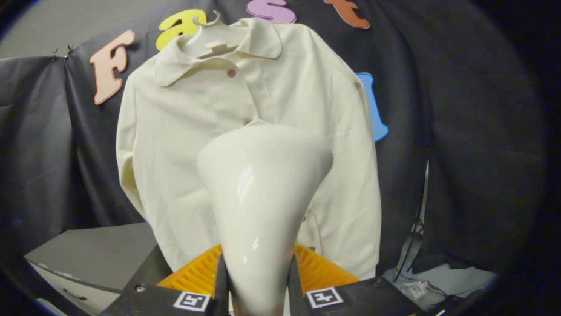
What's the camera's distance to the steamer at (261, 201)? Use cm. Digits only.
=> 10.7
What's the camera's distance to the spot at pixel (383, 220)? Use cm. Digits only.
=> 71.5
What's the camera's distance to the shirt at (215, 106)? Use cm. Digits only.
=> 26.9
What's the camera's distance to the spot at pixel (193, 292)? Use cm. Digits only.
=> 6.7
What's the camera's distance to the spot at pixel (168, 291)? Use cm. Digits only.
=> 5.6
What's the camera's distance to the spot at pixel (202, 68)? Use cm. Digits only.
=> 26.8
